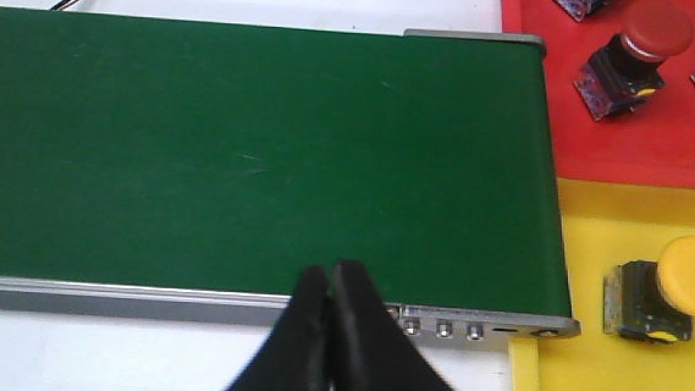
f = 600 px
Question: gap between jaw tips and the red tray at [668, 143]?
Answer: approx 340 millimeters

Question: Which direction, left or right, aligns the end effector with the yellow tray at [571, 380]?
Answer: I'm going with right.

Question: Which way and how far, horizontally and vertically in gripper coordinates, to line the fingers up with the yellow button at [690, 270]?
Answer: Move 155 millimeters to the right and 74 millimeters down.

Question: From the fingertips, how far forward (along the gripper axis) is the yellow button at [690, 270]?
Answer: Close to 135 millimeters.

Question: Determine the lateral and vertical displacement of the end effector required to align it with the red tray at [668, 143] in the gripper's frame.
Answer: Aligning the claw with the red tray at [668, 143] in the gripper frame takes 208 millimeters to the right and 61 millimeters down.

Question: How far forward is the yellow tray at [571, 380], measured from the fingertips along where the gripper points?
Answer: Approx. 158 millimeters.

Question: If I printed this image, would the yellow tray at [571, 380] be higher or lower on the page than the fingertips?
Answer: In the image, the yellow tray at [571, 380] appears lower than the fingertips.

